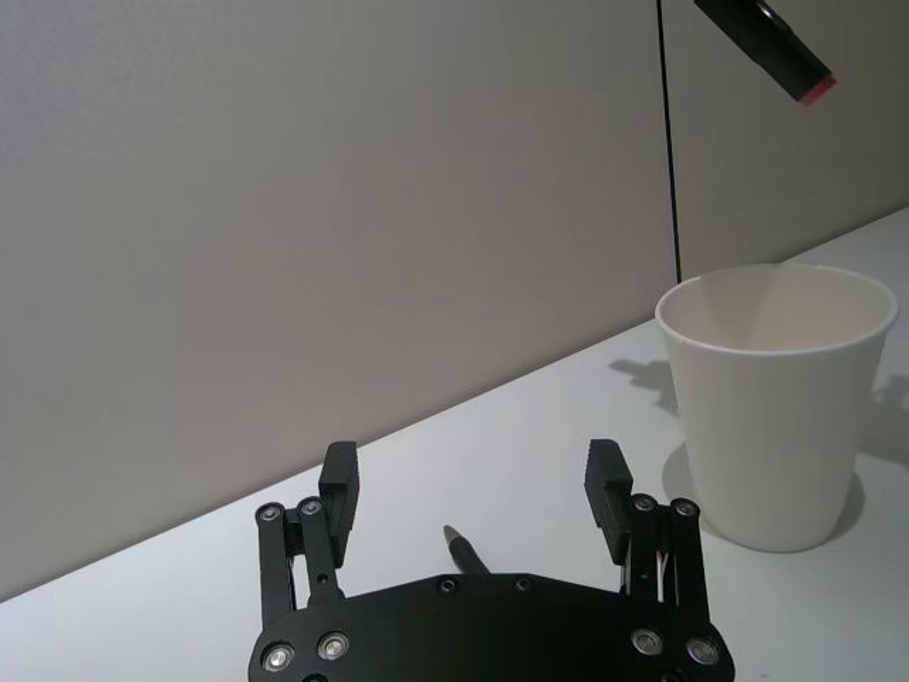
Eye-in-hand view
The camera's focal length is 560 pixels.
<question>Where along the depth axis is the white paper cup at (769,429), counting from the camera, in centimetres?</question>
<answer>Close to 21.6cm.</answer>
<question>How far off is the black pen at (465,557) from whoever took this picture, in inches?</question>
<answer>That's 11.5in.</answer>
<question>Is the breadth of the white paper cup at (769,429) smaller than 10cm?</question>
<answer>Yes</answer>
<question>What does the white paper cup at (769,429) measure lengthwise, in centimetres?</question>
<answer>Estimated 12.7cm.</answer>
